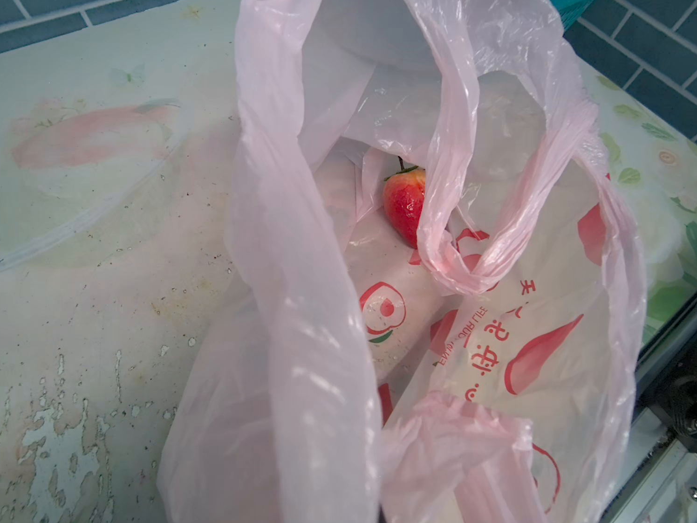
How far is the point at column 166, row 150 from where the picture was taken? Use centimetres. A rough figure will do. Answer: 37
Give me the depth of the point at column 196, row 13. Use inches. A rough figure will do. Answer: 19
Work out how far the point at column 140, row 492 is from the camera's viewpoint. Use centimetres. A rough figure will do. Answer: 22
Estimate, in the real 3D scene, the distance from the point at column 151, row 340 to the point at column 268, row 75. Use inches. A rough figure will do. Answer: 10
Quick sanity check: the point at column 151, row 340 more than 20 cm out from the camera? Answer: Yes.
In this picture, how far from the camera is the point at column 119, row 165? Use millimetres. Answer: 356
